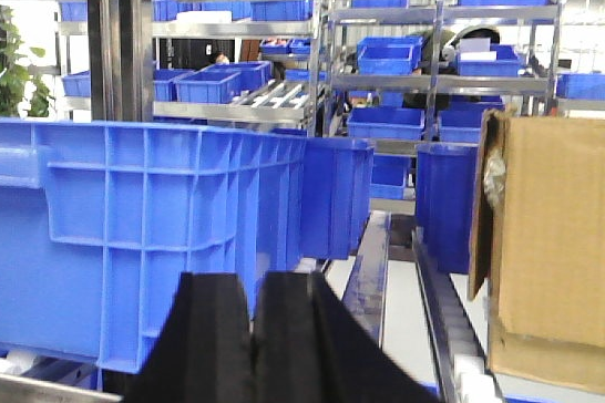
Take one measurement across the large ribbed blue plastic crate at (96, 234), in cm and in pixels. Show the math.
Real span ~ 15.9 cm
Edges: (91, 361), (101, 122)
Span in the image = sqrt((101 - 91)**2 + (361 - 122)**2) = 239 px
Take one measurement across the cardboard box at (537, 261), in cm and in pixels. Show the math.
Real span ~ 18.8 cm
Edges: (537, 117), (537, 379)
Span in the image = 379 - 117 = 262 px
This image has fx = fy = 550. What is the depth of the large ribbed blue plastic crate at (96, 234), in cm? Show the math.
Distance = focal length * real span / span in the image = 550 * 15.9 / 239 = 36.6 cm
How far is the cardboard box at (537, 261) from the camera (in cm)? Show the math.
Distance = focal length * real span / span in the image = 550 * 18.8 / 262 = 39.5 cm
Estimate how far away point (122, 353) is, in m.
0.356
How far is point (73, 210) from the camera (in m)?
0.356
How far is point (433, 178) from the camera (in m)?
0.738
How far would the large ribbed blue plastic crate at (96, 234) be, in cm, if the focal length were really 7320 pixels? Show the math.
Distance = focal length * real span / span in the image = 7320 * 15.9 / 239 = 487.0 cm
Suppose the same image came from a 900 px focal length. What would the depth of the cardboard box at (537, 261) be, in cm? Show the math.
Distance = focal length * real span / span in the image = 900 * 18.8 / 262 = 64.6 cm
